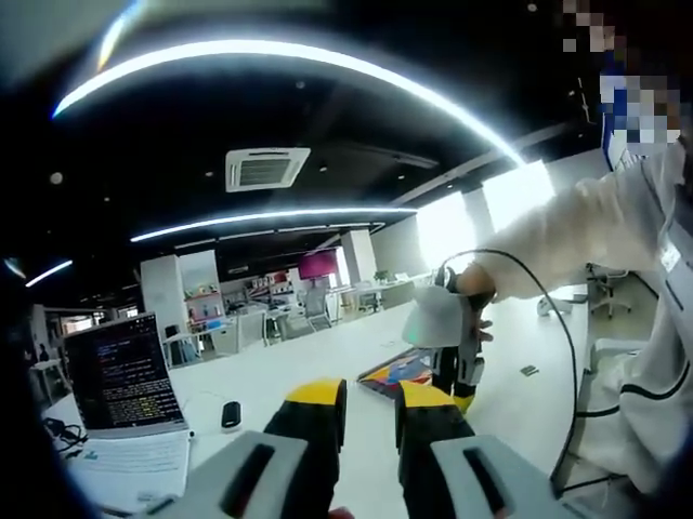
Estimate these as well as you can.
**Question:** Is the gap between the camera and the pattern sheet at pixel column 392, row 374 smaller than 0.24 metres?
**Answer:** No.

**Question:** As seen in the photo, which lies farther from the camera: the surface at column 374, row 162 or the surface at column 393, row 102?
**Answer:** surface at column 374, row 162

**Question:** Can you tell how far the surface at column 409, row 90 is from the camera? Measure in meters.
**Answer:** 1.48

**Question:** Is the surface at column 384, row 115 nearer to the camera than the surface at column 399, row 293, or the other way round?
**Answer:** surface at column 384, row 115

